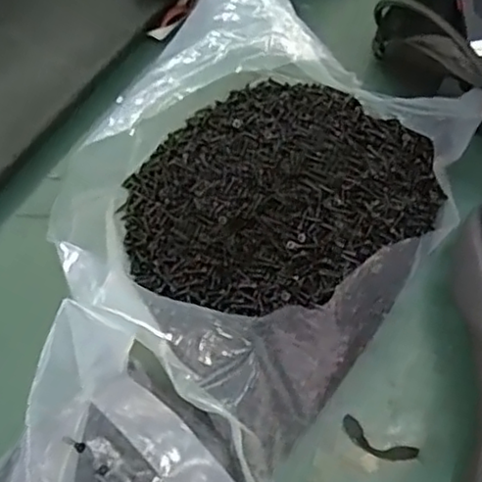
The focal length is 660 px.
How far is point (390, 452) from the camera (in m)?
0.38
